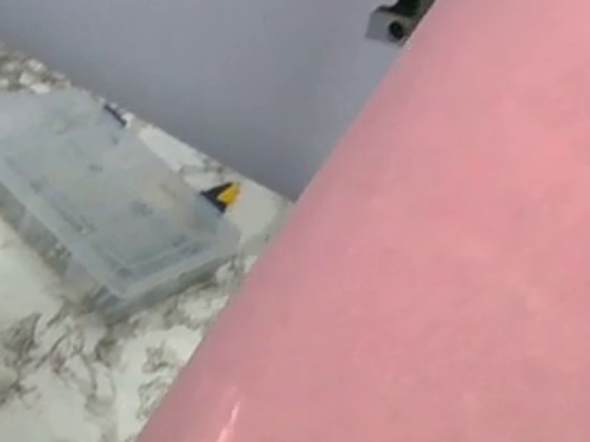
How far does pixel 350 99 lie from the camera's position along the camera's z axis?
2.592 feet

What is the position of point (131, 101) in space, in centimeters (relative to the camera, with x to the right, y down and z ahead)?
(-16.3, -11.8, 83.6)

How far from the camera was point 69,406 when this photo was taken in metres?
0.503

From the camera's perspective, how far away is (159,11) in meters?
0.789

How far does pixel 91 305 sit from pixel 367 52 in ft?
1.142

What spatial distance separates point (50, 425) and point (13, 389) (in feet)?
0.106

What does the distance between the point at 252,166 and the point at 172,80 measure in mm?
114

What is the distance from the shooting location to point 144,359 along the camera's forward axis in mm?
563

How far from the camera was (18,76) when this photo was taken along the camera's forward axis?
76.1 cm

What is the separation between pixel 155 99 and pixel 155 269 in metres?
0.288

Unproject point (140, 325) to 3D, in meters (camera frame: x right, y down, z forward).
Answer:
(-0.109, 0.073, 0.587)

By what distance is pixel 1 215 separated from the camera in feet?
1.985

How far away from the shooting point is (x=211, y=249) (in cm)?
62.7

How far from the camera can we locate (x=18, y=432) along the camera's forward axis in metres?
0.473

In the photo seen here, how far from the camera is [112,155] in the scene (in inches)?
25.80

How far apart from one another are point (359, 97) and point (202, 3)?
0.168 metres

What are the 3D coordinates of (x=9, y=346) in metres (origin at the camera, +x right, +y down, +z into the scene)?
(-0.180, 0.079, 0.517)
